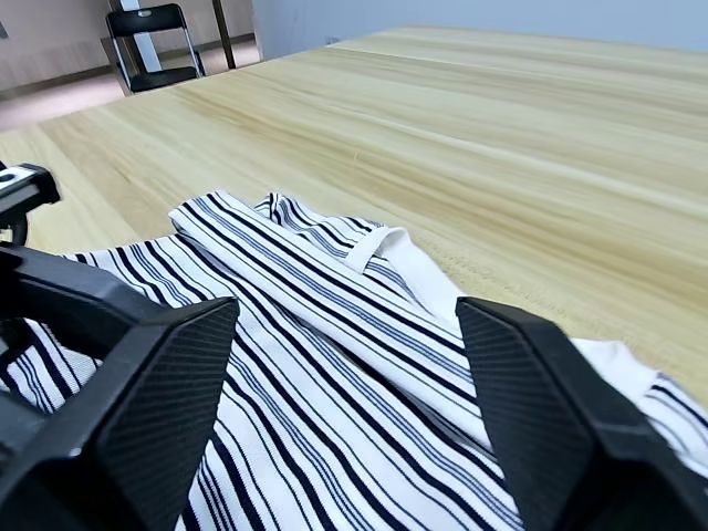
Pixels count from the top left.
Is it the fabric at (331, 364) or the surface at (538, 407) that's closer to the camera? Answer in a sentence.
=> Measured from the camera, the closer of the fabric at (331, 364) and the surface at (538, 407) is the surface at (538, 407).
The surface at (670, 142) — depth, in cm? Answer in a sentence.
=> As far as I can tell, the surface at (670, 142) is 31.3 centimetres from the camera.
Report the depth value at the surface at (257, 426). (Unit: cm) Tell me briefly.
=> The depth of the surface at (257, 426) is 14.5 centimetres.
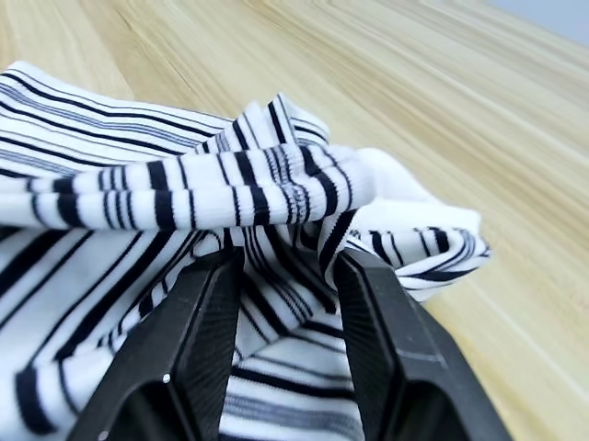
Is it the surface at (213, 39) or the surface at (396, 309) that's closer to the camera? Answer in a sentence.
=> Measured from the camera, the closer of the surface at (213, 39) and the surface at (396, 309) is the surface at (396, 309).
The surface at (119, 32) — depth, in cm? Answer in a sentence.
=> As far as I can tell, the surface at (119, 32) is 24.5 centimetres from the camera.
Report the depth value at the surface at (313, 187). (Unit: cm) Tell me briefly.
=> The depth of the surface at (313, 187) is 7.3 centimetres.
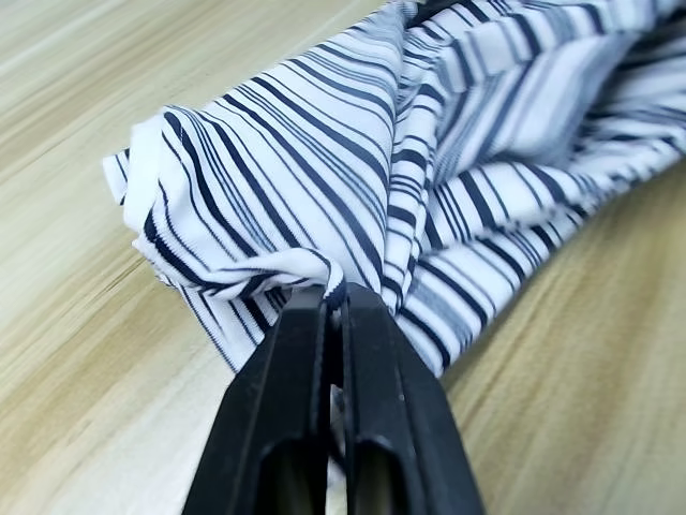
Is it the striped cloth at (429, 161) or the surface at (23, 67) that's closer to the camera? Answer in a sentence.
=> Measured from the camera, the closer of the striped cloth at (429, 161) and the surface at (23, 67) is the striped cloth at (429, 161).
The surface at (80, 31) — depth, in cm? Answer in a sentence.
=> As far as I can tell, the surface at (80, 31) is 25.2 centimetres from the camera.
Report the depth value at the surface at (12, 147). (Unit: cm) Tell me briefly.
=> The depth of the surface at (12, 147) is 19.0 centimetres.
